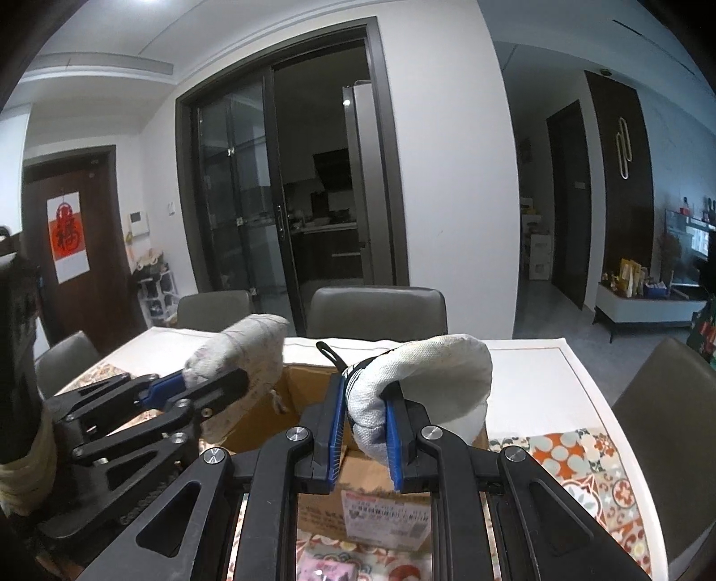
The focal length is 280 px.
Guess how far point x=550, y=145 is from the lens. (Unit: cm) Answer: 227 cm
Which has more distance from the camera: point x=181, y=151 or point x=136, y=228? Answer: point x=136, y=228
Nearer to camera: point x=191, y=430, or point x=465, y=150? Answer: point x=191, y=430
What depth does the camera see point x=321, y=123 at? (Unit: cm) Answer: 298 cm
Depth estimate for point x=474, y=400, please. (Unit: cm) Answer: 13 cm
